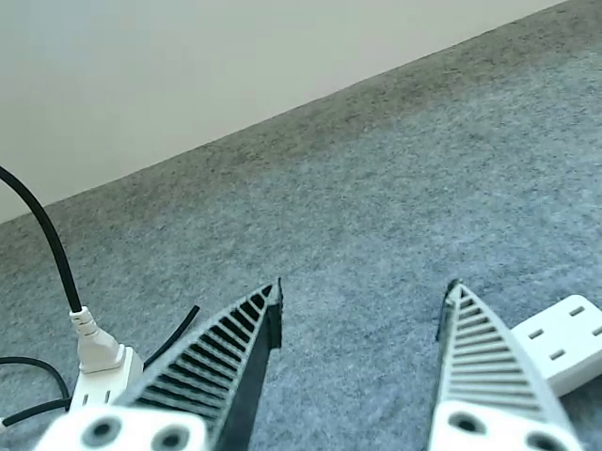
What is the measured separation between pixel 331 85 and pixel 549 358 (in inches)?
13.63

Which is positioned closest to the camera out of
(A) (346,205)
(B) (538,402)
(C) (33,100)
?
(B) (538,402)

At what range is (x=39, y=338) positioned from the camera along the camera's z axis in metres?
0.303

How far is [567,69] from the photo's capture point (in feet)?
1.188

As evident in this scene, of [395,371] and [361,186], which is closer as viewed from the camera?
[395,371]

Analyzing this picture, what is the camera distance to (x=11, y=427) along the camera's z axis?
0.832ft

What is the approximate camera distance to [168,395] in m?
0.083

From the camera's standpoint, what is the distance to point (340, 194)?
1.062 ft

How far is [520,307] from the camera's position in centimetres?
21.8

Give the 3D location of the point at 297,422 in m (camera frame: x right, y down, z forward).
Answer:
(-0.002, 0.096, 0.208)

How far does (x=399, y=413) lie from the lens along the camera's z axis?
0.649ft

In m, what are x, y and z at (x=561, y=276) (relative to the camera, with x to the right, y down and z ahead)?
(0.137, 0.027, 0.224)

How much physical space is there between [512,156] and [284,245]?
0.568ft

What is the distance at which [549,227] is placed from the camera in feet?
0.816

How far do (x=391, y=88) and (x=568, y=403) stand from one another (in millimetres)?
322

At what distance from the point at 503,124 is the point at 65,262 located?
0.315 metres

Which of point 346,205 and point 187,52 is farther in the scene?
point 187,52

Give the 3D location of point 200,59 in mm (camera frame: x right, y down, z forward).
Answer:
(-95, -158, 406)

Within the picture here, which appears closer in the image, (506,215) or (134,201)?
(506,215)

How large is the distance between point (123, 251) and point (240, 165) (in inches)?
4.98

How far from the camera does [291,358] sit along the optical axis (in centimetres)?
23.5

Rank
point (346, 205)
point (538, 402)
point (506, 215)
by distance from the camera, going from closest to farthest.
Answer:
point (538, 402) → point (506, 215) → point (346, 205)

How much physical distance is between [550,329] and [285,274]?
15.3cm
